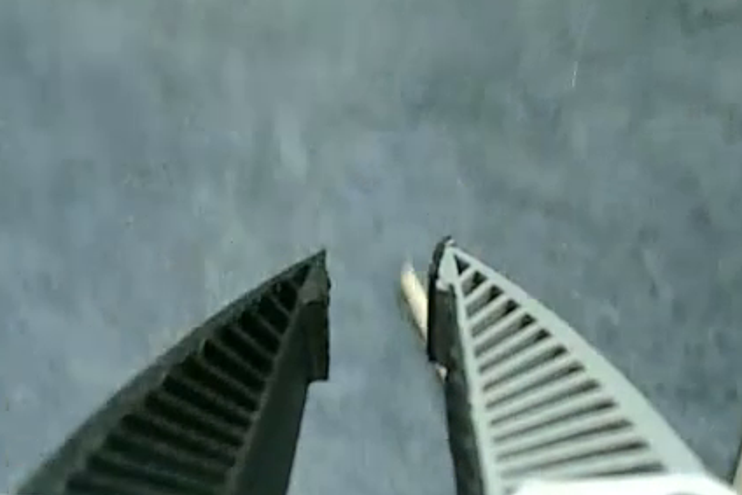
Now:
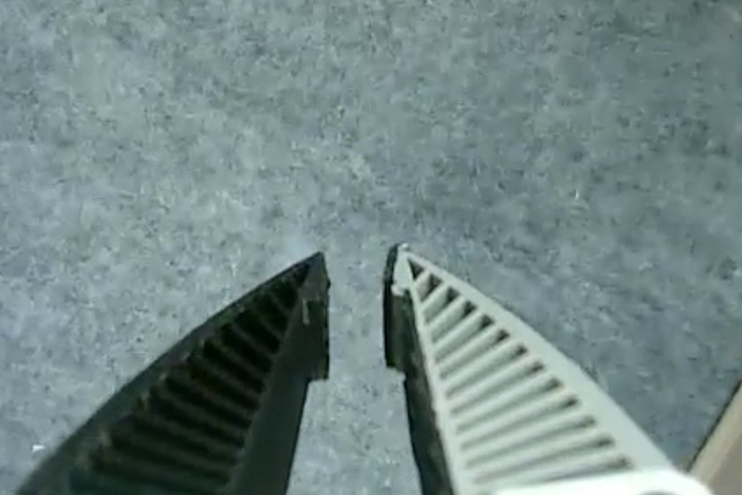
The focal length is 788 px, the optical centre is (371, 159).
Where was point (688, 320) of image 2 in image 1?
[726, 185]
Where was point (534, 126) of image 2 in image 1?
[521, 21]
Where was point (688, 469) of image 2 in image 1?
out of view
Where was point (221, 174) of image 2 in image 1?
[219, 103]
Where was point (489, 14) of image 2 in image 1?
out of view
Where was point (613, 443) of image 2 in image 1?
on the gripper
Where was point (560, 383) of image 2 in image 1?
on the gripper
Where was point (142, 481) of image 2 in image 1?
on the gripper
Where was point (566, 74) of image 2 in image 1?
out of view
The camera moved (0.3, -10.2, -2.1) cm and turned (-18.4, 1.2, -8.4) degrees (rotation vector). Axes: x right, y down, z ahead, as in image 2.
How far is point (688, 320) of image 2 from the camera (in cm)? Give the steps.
Same point in image 1: (726, 185)
Lens distortion: small
Without the rotation = (726, 185) rotated by (18.4, -1.2, 8.4) degrees = (728, -20)
Disparity in y = -20 - 320 = -340 px
Pixels from centre = -20 - 159 = -179 px
Depth = (focal length * move down - pixels from centre * move ahead) / disparity = (788 * (-10.2) - (-179) * (-2.1)) / (-340) = (-8037.6 - 375.9) / (-340) = -8413.5 / (-340) = 24.7 cm
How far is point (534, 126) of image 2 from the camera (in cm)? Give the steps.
Same point in image 1: (521, 21)
Lens distortion: small
Without the rotation = (521, 21) rotated by (18.4, -1.2, 8.4) degrees = (560, -237)
Disparity in y = -237 - 126 = -363 px
Pixels from centre = -237 - 159 = -396 px
Depth = (focal length * move down - pixels from centre * move ahead) / disparity = (788 * (-10.2) - (-396) * (-2.1)) / (-363) = (-8037.6 - 831.6) / (-363) = -8869.2 / (-363) = 24.4 cm
